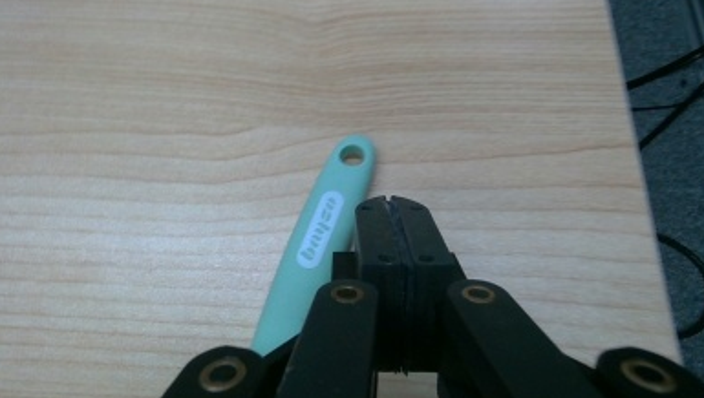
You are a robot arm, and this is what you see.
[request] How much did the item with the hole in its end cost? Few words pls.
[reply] Can't tell from the photo.
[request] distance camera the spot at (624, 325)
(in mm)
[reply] 110
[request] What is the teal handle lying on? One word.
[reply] Table
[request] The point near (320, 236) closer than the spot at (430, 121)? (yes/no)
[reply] yes
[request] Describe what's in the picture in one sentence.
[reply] A black gripper is over a light wood-grain tabletop with a teal handle that has a hole at its end, and some dark cables show beyond the table's right edge.
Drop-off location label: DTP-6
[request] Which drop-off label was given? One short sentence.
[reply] The drop-off label is DTP-6.
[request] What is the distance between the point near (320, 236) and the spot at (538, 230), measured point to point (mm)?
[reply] 69
